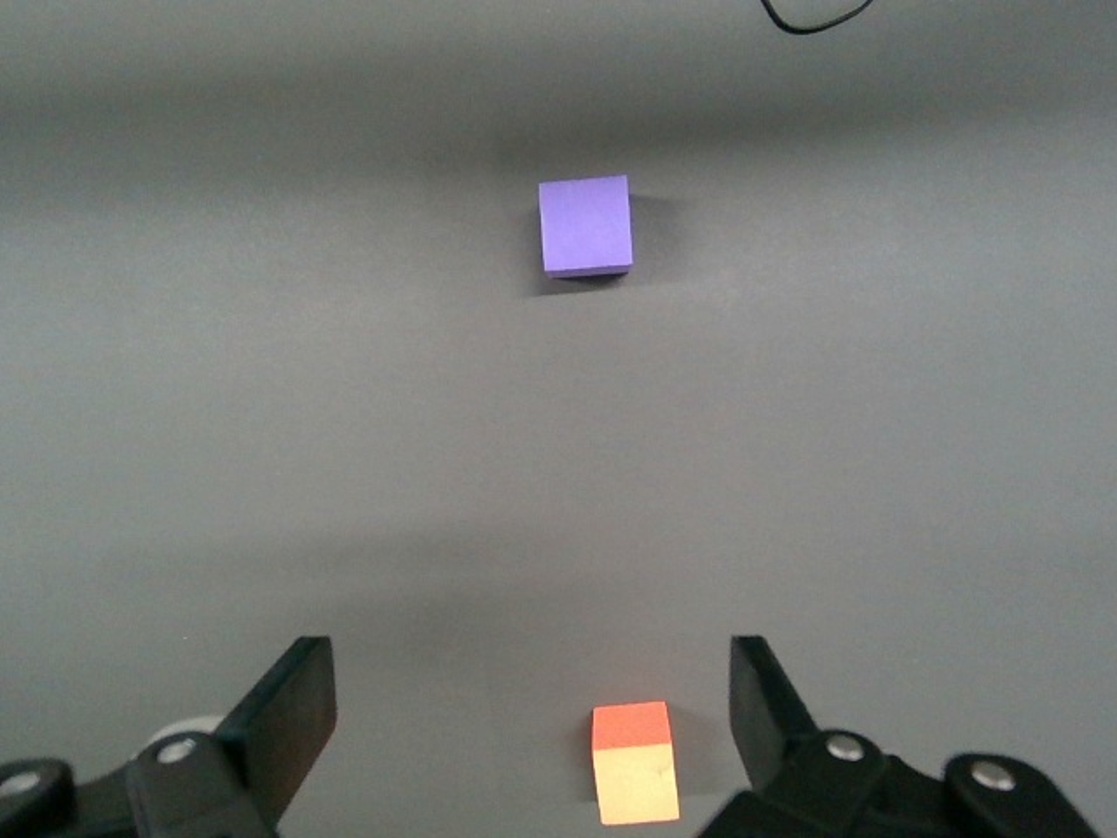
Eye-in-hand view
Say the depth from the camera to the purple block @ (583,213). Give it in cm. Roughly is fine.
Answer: 47 centimeters
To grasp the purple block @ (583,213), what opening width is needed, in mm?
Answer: 62 millimeters
